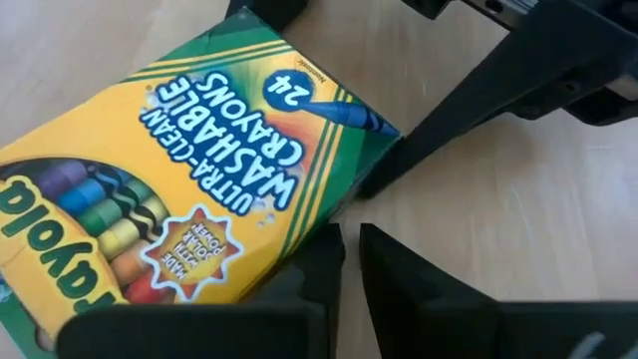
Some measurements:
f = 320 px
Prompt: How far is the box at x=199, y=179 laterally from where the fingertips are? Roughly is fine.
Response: Just about 4 cm to the left.

